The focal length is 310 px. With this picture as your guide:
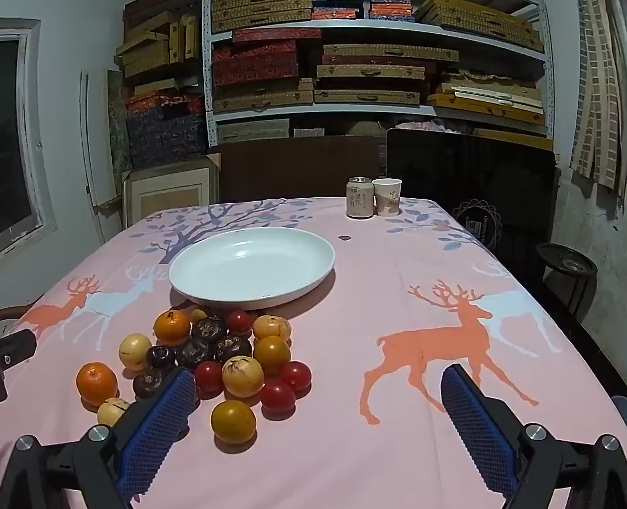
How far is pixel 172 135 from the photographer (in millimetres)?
1602

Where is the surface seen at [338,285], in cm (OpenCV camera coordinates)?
(3.7, 4.5, 44.5)

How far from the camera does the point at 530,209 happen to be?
1384 mm

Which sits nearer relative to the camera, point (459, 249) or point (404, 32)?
point (459, 249)

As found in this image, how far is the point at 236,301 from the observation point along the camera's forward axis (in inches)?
13.69

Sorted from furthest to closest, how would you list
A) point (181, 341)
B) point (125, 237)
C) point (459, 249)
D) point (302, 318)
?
point (125, 237), point (459, 249), point (302, 318), point (181, 341)

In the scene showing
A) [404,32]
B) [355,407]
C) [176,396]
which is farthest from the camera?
[404,32]

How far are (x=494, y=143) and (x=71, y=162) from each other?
2.200 meters

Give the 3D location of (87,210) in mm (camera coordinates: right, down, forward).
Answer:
(-1262, -276, 1372)

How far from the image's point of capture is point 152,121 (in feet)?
5.163

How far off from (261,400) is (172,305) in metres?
0.245

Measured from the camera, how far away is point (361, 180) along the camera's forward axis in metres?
0.708

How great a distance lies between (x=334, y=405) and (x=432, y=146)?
1399 millimetres

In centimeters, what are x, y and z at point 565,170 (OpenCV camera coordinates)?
(142.6, -52.3, 126.2)

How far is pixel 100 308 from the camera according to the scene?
40.0cm

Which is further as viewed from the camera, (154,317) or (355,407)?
(154,317)

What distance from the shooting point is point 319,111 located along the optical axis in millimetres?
1446

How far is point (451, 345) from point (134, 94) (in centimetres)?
210.8

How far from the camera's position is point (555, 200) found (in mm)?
1384

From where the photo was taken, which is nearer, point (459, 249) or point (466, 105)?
point (459, 249)

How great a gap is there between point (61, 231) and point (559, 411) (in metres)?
1.855

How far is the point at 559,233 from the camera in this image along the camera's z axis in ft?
4.504

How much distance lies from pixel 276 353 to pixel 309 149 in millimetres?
1381
